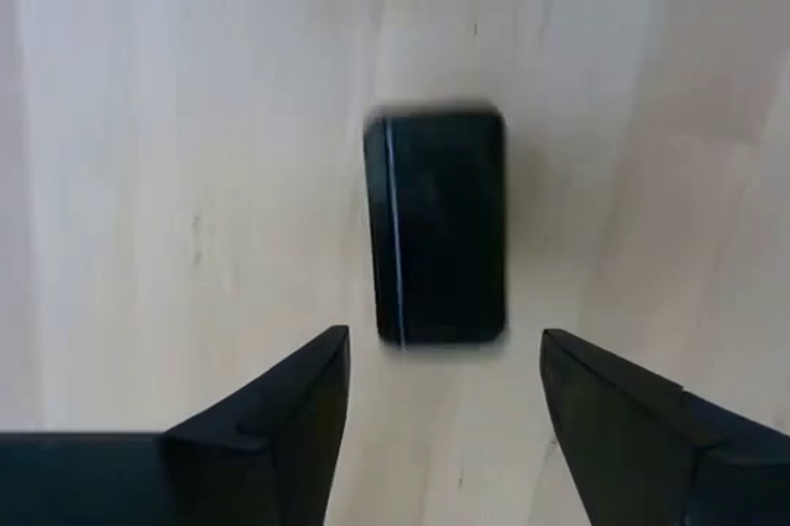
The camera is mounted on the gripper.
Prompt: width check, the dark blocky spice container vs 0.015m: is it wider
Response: yep

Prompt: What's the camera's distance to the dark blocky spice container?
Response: ~0.106m

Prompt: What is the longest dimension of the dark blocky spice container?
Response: ~0.053m

